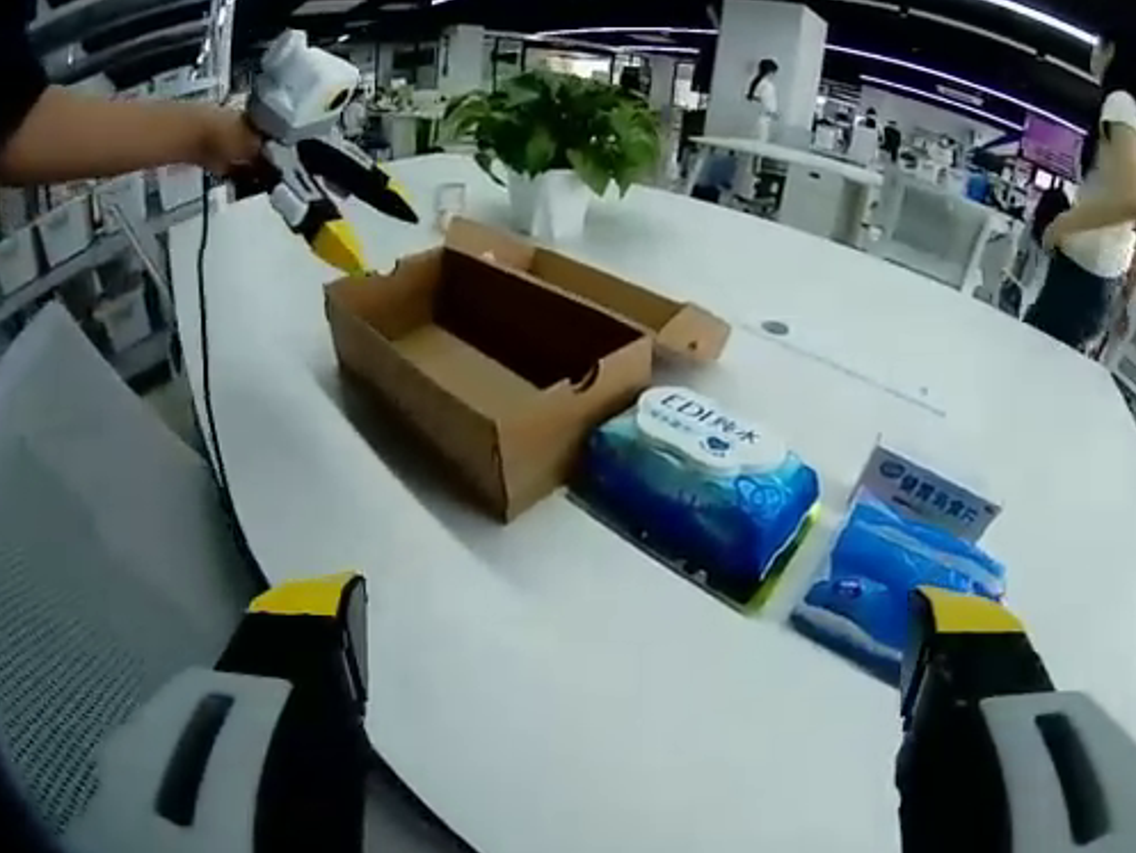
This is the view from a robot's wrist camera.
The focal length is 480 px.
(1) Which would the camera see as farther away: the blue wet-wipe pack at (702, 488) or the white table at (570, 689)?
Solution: the blue wet-wipe pack
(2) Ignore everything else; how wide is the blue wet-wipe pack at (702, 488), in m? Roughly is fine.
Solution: 0.14 m
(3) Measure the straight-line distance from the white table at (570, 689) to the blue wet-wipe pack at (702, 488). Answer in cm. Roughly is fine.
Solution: 14 cm
